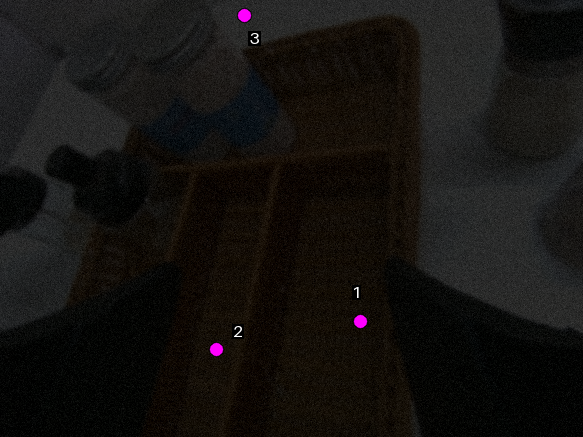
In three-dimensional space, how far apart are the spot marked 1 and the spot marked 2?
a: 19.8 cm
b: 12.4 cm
b
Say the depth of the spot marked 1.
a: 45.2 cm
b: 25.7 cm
b
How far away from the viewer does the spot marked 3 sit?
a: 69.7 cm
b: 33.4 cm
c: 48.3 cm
c
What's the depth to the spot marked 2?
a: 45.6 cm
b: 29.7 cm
b
